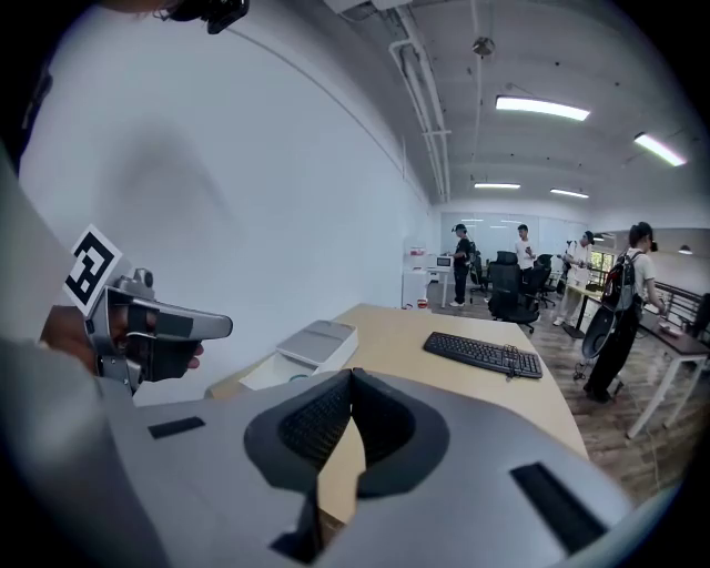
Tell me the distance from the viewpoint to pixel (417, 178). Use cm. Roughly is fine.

Roughly 274 centimetres.

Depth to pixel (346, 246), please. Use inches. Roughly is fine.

Roughly 39 inches.

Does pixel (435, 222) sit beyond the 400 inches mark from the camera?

No.

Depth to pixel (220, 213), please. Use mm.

Roughly 397 millimetres.

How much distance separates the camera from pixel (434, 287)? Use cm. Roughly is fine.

Roughly 449 centimetres.

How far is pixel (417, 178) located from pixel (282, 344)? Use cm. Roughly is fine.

Roughly 346 centimetres.

